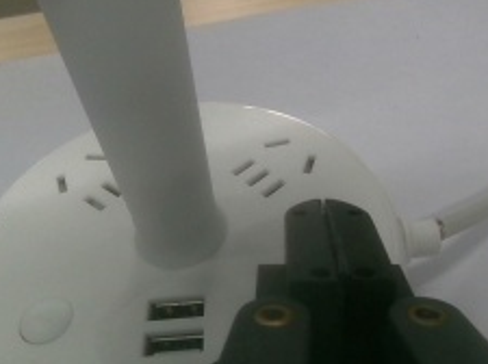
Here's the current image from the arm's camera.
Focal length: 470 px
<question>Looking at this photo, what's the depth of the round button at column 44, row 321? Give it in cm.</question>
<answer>approx. 10.8 cm</answer>
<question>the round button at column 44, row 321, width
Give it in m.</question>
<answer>approx. 0.012 m</answer>
